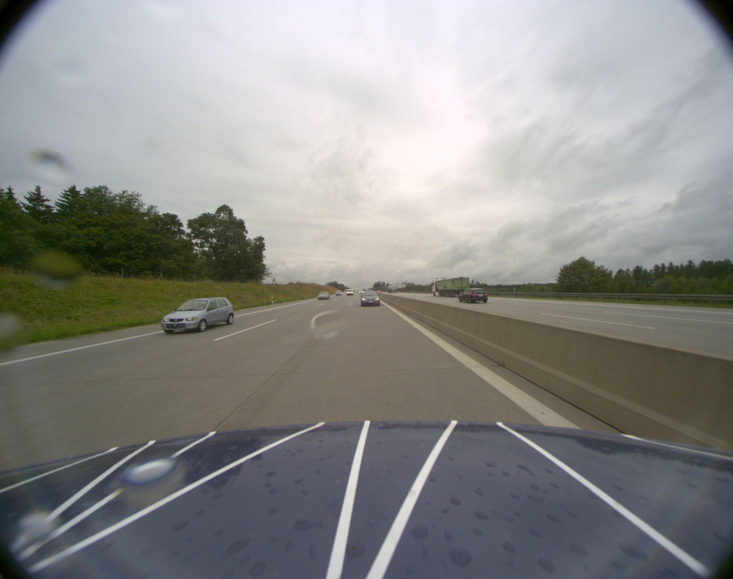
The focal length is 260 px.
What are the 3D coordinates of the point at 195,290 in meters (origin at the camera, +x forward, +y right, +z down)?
(28.73, -19.26, -0.24)

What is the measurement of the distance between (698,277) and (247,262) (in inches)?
4084

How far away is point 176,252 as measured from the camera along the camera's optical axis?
115 feet

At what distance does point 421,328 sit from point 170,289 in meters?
25.9

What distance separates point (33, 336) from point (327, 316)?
1257 centimetres

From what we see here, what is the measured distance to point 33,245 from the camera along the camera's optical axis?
21.8m

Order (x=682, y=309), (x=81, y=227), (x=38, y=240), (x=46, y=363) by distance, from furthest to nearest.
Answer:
(x=81, y=227) → (x=38, y=240) → (x=682, y=309) → (x=46, y=363)

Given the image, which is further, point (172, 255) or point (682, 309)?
point (172, 255)

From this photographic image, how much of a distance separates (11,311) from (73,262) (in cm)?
1555

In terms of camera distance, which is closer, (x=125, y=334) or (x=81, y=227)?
(x=125, y=334)

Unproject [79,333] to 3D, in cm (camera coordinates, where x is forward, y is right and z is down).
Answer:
(1175, -1316, 188)

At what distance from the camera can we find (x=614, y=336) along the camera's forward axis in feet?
29.0

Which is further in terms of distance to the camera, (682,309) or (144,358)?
(682,309)

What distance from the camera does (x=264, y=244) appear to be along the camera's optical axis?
61.4 metres

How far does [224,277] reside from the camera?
53.4m

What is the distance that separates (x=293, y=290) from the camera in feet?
222

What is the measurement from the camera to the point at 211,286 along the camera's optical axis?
32.8 meters

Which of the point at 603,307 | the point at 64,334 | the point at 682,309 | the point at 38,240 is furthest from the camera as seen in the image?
the point at 38,240

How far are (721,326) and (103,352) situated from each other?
21887mm

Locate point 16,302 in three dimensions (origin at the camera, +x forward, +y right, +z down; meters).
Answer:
(13.36, -18.24, 0.52)

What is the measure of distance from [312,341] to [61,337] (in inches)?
452

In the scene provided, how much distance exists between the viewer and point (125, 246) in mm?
30244

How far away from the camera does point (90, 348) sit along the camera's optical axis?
8.80m
